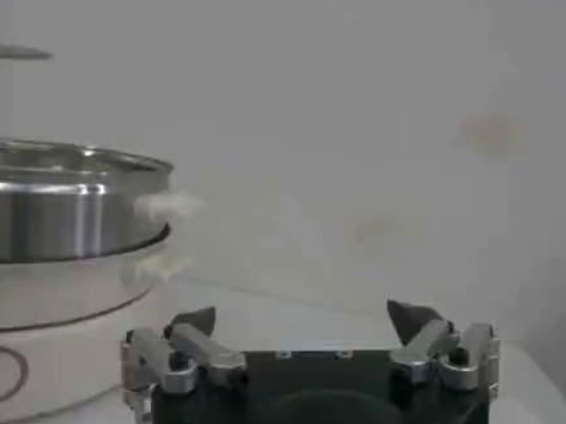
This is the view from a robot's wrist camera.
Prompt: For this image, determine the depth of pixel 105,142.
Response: 28.8 in

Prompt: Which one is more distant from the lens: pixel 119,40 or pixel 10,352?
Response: Pixel 119,40

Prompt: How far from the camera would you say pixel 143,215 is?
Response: 15.6 in

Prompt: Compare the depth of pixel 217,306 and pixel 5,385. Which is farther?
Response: Pixel 217,306

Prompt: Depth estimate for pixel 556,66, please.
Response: 23.1 in

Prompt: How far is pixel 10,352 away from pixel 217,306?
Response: 13.4 in

